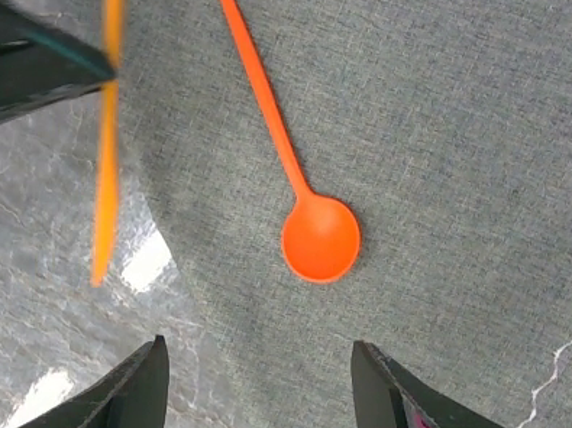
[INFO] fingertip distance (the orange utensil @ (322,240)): 15.1 cm
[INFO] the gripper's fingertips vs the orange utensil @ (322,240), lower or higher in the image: lower
